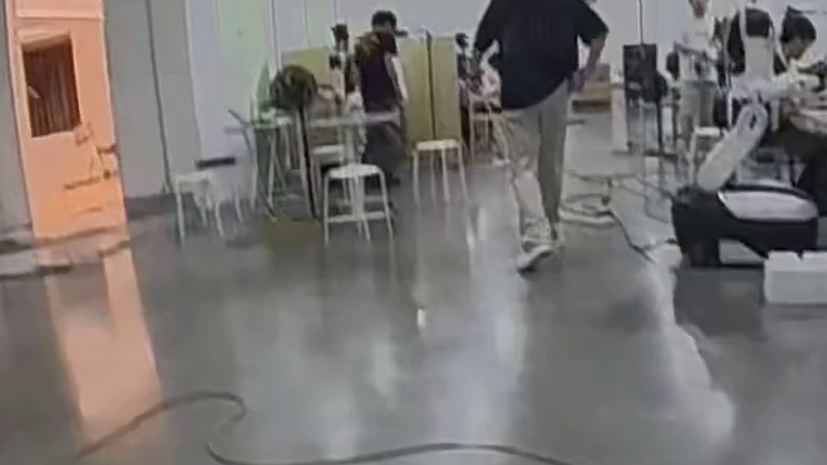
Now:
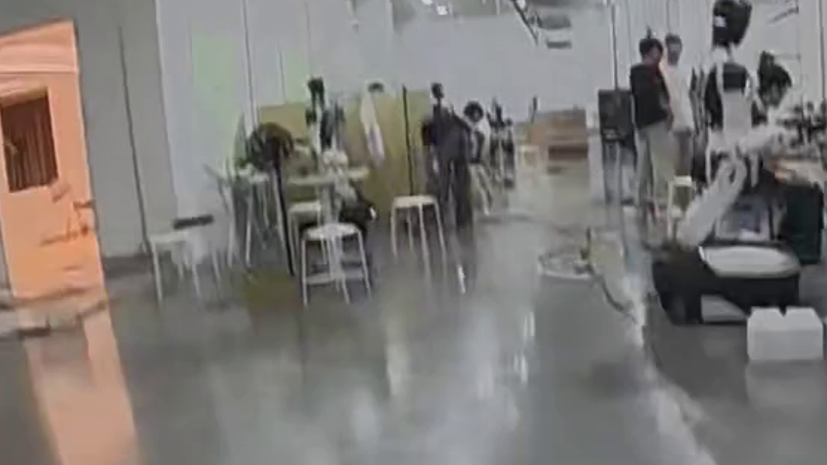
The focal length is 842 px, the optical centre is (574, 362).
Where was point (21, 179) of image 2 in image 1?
[44, 124]
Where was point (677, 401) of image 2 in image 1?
[694, 339]
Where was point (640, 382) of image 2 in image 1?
[657, 320]
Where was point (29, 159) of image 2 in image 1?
[51, 105]
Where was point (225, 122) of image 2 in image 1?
[249, 66]
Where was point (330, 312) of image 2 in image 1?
[352, 251]
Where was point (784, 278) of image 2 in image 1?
[802, 223]
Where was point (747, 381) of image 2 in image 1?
[763, 321]
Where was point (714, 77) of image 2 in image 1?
[737, 23]
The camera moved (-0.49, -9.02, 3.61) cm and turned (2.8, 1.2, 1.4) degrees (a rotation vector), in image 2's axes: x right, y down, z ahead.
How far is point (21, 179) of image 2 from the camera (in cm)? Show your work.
Match in image 1: (44, 124)
Lens distortion: too large to triangulate
Depth: about 605.8 cm
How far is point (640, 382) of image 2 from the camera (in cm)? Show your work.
Match in image 1: (657, 320)
Lens distortion: small
With the camera's turn undone = (657, 320) rotated by (-2.8, -1.2, -1.4) degrees = (639, 359)
Disparity in y = 359 - 382 = -23 px
Pixels from centre = 359 - 362 = -3 px
Depth = (focal length * move down - pixels from centre * move ahead) / disparity = (842 * (-9.02) - (-3) * 3.61) / (-23) = (-7594.84 - (-10.83)) / (-23) = -7584.01 / (-23) = 329.7 cm
